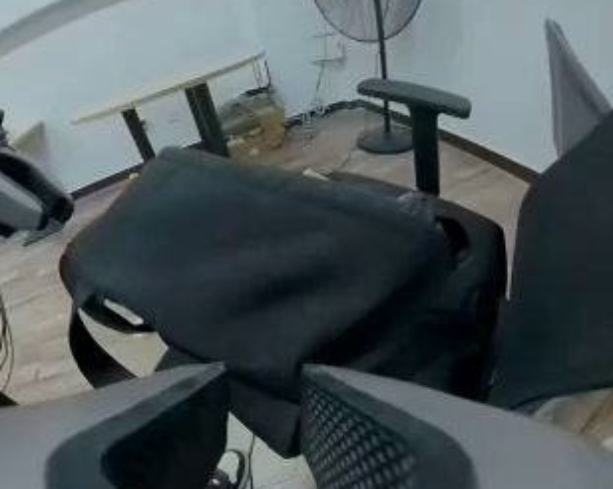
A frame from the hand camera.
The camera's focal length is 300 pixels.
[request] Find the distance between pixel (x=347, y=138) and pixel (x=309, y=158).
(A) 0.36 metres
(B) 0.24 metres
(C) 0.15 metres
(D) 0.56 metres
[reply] A
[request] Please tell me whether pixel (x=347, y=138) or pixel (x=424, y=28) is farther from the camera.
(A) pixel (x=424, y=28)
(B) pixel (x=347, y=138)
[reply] B
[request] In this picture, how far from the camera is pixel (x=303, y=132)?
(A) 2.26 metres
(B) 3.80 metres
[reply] A
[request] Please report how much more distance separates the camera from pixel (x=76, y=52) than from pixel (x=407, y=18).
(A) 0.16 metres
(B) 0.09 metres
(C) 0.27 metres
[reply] C
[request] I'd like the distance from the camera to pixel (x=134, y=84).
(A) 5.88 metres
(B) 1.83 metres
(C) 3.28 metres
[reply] B
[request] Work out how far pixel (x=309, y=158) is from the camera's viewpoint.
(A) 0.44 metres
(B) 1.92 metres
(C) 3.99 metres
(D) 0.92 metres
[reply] B
